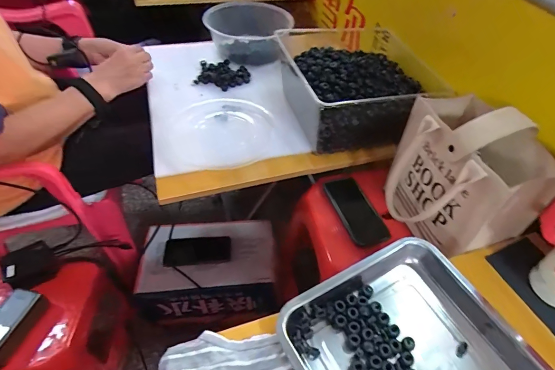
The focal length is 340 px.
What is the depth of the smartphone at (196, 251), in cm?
88.7
